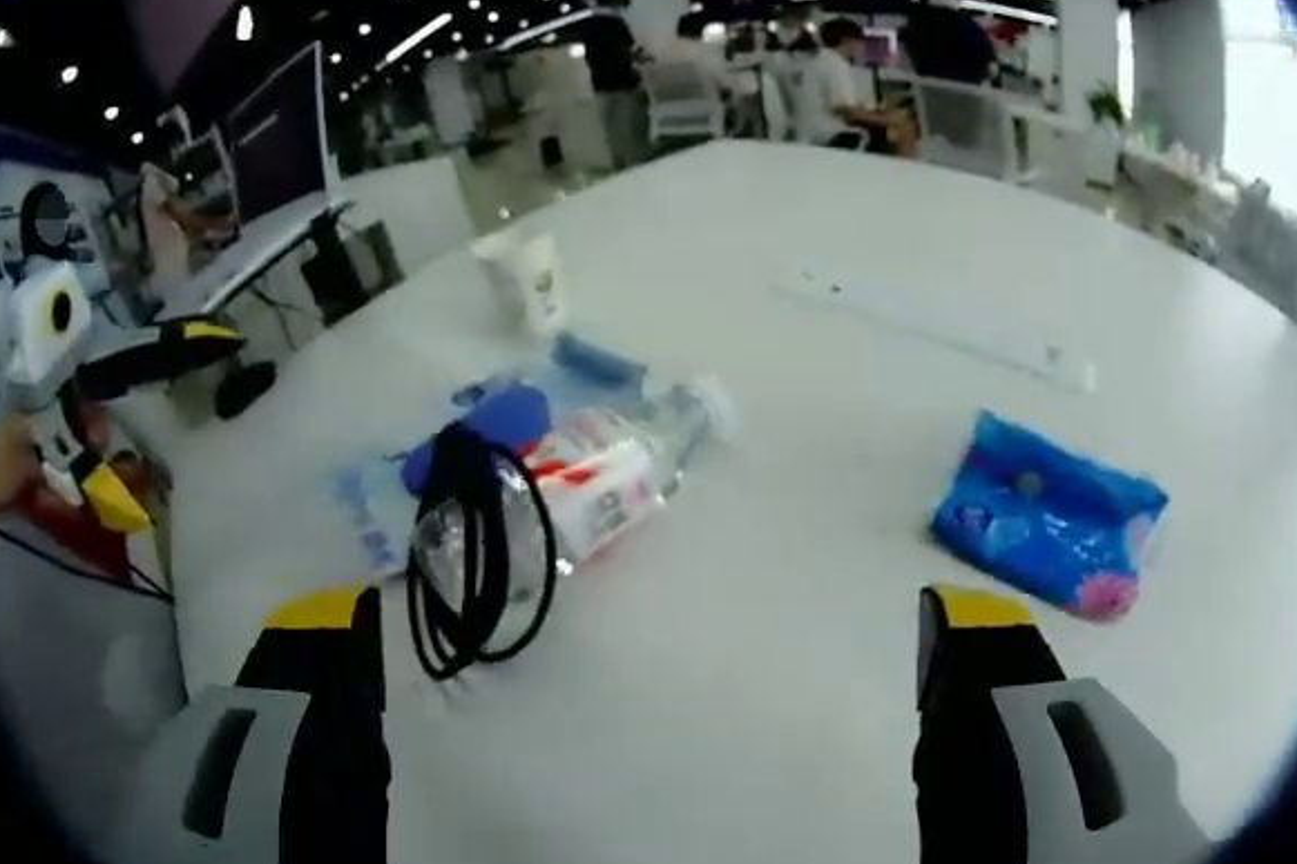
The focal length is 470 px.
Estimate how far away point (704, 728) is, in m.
0.147
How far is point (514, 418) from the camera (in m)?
0.292
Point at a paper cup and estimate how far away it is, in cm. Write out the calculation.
Pixel: (519, 264)
Edges: (494, 288), (558, 277)
Apparent size = √((558 - 494)² + (288 - 277)²) = 65 px
True size ≈ 5.3 cm
Distance from the camera = focal length × true size / apparent size = 470 × 5.3 / 65 = 38.3 cm
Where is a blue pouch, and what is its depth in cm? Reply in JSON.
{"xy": [1016, 519], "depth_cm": 16.8}
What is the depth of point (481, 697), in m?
0.167
